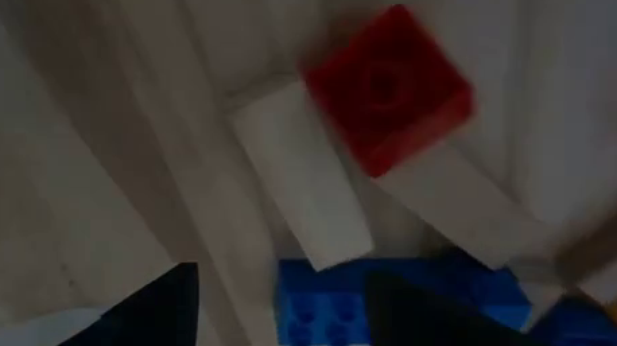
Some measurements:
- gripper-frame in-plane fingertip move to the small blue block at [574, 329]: 0.133m to the right, 0.061m down
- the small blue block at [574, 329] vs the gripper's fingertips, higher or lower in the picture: lower
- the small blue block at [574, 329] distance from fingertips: 0.159m
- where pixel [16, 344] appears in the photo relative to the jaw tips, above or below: below
